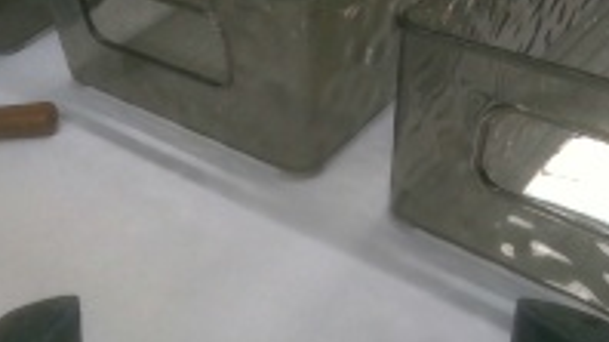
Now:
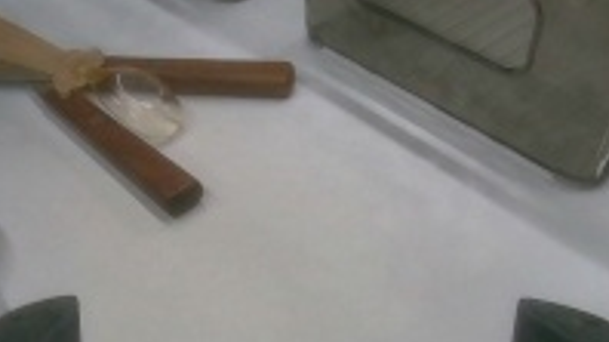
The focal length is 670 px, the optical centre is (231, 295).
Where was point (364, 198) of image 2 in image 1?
[118, 213]
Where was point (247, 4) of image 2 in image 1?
[19, 55]
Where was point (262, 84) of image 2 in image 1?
[27, 125]
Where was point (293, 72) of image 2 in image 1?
[55, 110]
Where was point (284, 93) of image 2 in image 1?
[49, 130]
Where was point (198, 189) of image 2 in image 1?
out of view
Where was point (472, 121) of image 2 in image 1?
[210, 133]
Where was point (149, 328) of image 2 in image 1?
out of view
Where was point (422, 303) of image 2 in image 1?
[166, 295]
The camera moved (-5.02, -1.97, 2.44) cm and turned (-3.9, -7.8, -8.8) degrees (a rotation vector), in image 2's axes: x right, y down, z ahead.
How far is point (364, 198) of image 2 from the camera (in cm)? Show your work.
Same point in image 1: (118, 213)
Lens distortion: small
With the camera's turn undone = (118, 213) rotated by (3.9, 7.8, 8.8) degrees = (226, 158)
Parallax in x = 226 - 364 = -138 px
Pixels from centre = 226 - 231 = -5 px
Depth = (focal length × move right - pixels from centre × move ahead) / parallax = (670 × (-5.02) - (-5) × 2.44) / (-138) = (-3363.4 - (-12.2)) / (-138) = -3351.2 / (-138) = 24.3 cm
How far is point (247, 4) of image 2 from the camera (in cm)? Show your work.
Same point in image 1: (19, 55)
Lens distortion: small
With the camera's turn undone = (19, 55) rotated by (3.9, 7.8, 8.8) degrees = (153, -13)
Parallax in x = 153 - 247 = -94 px
Pixels from centre = 153 - 231 = -78 px
Depth = (focal length × move right - pixels from centre × move ahead) / parallax = (670 × (-5.02) - (-78) × 2.44) / (-94) = (-3363.4 - (-190.32)) / (-94) = -3173.08 / (-94) = 33.8 cm
